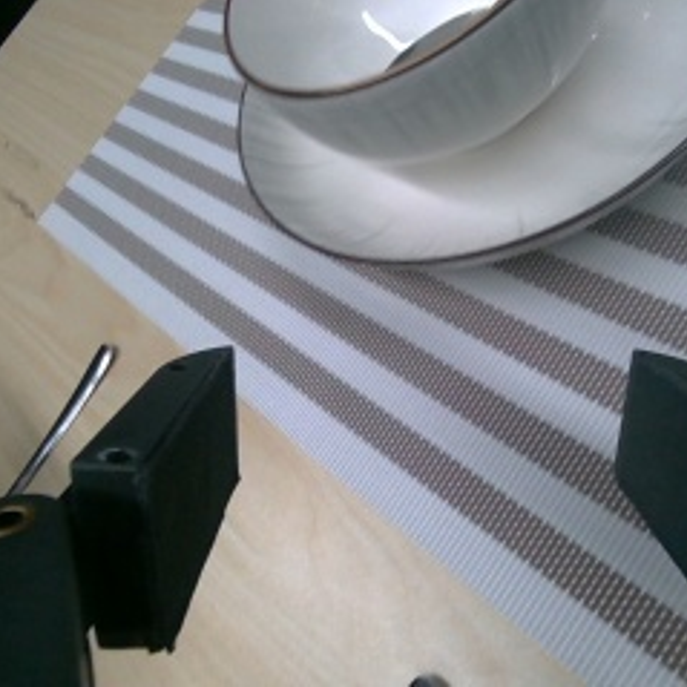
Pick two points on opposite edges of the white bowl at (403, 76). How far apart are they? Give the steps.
Physical size ≈ 8.4 cm
Edge pixels: (245, 80), (561, 80)
Apparent size = 561 - 245 = 316 px
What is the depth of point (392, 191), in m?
0.22
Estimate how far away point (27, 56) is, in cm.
44.0
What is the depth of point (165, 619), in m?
0.07
